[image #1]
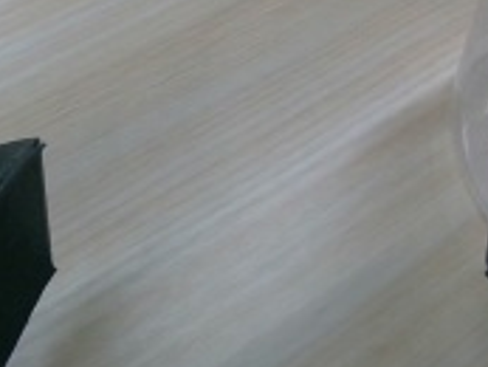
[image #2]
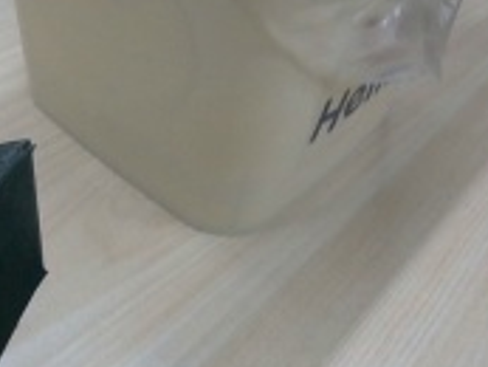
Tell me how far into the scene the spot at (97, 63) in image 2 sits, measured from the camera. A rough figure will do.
The depth is 230 mm.

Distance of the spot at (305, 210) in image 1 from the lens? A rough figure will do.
It's roughly 134 mm from the lens.

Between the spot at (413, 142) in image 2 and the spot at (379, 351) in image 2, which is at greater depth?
Looks like the spot at (413, 142) in image 2.

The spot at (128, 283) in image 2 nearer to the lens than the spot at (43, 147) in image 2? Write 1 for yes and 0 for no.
1

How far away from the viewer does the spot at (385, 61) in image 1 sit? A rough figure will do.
About 156 mm from the camera.

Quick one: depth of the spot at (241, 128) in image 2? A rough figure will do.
Maybe 206 mm.

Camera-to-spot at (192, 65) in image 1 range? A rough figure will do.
I'd say 151 mm.

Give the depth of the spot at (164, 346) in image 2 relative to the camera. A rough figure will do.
Somewhere near 211 mm.

